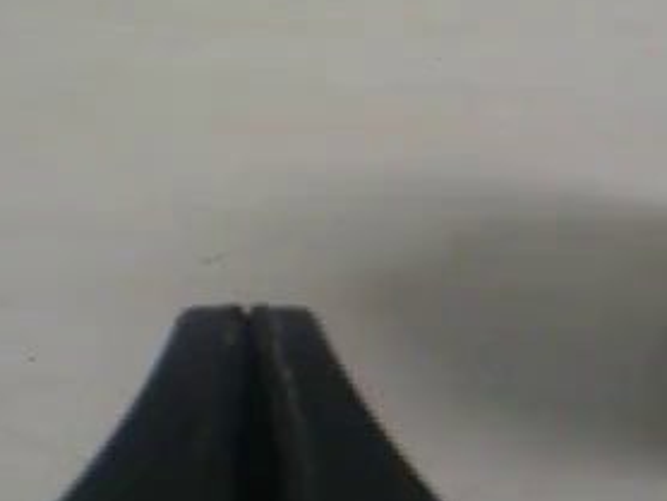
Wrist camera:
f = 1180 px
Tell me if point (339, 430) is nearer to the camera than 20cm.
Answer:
Yes.
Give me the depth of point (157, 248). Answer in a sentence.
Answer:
From the lens, point (157, 248) is about 38.2cm away.
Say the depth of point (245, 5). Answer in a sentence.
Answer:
Point (245, 5) is at a depth of 49.2cm.
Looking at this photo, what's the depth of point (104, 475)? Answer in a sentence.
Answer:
Point (104, 475) appears at a camera distance of 8.6cm.
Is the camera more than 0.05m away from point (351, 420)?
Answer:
Yes.
